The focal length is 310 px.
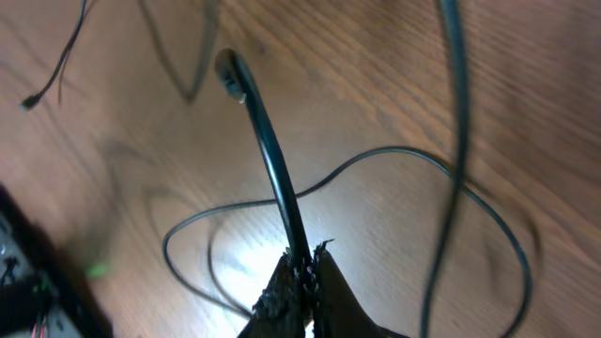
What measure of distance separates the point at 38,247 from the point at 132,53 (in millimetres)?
291

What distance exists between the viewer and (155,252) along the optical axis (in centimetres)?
35.4

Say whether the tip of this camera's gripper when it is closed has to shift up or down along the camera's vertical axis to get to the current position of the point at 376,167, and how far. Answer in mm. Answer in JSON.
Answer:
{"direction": "up", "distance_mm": 35}

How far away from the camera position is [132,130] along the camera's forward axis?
377 mm

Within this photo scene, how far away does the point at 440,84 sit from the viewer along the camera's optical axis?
0.868ft

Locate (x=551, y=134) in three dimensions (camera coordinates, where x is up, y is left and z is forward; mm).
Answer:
(26, -198, 236)

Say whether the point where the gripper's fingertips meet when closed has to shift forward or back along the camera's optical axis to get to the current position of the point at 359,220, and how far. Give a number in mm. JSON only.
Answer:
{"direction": "forward", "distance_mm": 185}

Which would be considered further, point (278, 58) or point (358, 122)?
point (278, 58)

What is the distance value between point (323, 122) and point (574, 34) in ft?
0.685

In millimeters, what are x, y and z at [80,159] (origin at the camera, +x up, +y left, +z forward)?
(12, 291, 405)

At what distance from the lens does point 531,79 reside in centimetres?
24.2

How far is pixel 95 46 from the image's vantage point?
409 mm

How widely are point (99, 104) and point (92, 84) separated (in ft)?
0.105

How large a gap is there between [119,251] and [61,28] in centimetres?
33.2

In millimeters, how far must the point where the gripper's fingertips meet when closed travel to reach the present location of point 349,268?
199

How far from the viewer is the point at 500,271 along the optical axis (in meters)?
0.240

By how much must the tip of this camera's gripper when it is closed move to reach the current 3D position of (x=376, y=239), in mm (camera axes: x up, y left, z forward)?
(-30, -71, 179)

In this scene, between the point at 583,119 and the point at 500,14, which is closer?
the point at 583,119

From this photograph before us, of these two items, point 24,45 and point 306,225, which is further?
point 24,45

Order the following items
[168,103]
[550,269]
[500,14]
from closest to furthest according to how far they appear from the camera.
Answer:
1. [550,269]
2. [500,14]
3. [168,103]

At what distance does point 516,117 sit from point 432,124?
0.206 feet

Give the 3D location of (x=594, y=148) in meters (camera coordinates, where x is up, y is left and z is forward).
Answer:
(0.014, -0.223, 0.226)

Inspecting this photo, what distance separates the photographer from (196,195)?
340mm

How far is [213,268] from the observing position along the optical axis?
326 mm

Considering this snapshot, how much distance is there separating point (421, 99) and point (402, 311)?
0.186 meters

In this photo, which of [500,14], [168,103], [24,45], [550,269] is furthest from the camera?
[24,45]

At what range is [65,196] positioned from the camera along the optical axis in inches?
16.12
